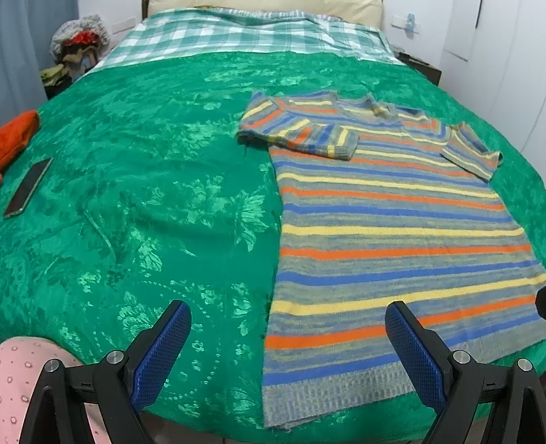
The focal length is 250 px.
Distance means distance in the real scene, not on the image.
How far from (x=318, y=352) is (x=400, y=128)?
425 millimetres

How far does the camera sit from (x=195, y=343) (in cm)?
16.7

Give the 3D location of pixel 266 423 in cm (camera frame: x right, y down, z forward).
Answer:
(-0.6, 12.8, 12.5)

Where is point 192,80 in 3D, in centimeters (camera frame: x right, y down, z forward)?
(-22.7, -39.4, 60.6)

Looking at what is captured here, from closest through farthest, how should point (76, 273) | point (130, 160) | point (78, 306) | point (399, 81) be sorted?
point (78, 306)
point (76, 273)
point (130, 160)
point (399, 81)

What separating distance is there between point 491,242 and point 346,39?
143.5 centimetres

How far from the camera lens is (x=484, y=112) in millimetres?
1114

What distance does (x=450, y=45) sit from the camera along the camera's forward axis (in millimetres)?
1293

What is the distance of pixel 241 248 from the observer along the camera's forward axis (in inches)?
9.06

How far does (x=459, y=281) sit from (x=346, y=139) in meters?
0.255

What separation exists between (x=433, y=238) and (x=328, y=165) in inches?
6.33

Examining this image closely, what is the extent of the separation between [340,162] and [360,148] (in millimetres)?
61

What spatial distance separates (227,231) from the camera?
24.3 cm

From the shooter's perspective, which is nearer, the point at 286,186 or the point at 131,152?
the point at 286,186

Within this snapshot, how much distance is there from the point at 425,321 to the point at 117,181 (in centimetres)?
38.5

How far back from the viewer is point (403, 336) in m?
0.083

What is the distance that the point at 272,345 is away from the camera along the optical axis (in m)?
0.164

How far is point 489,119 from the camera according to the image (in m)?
1.079

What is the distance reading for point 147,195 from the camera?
0.276m

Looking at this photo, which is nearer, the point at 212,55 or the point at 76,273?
the point at 76,273

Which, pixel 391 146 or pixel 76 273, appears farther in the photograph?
pixel 391 146

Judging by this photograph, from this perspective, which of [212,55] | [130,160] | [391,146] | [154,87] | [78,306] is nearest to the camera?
[78,306]

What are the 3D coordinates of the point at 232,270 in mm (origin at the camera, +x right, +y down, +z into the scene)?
(-35, 41, 213)
